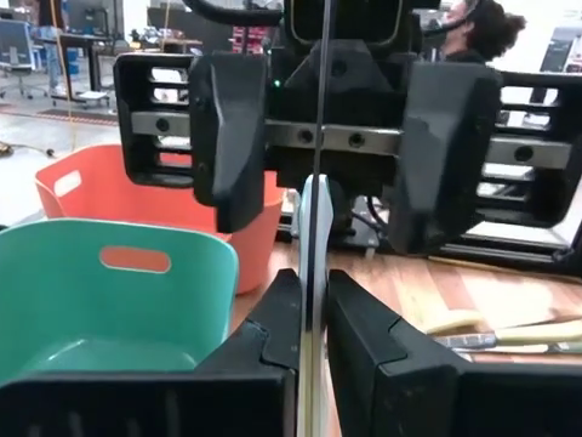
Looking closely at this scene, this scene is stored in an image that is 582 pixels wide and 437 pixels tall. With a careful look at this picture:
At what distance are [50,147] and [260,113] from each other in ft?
13.46

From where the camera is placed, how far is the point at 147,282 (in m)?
0.33

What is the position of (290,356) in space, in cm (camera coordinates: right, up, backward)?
(0.0, -2.1, -6.1)

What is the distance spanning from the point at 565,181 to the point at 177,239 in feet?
0.86

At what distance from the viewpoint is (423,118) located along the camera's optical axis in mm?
124

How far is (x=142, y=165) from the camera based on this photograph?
17.8 cm

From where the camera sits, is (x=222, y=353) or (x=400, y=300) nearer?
(x=222, y=353)

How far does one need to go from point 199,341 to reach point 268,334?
0.30 metres

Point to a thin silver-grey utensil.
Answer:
(311,260)

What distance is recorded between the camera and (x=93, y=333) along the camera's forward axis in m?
0.35

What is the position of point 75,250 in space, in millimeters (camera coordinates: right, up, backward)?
(-182, -27, -322)

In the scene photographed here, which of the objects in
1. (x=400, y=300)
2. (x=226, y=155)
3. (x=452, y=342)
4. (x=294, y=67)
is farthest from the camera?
(x=400, y=300)

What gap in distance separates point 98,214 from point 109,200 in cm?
2.4

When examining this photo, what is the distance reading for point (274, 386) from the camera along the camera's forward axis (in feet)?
0.11

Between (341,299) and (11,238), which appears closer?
(341,299)

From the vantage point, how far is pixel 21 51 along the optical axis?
4713mm

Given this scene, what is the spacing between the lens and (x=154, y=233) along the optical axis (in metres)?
0.32

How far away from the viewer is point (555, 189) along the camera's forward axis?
15.2 cm
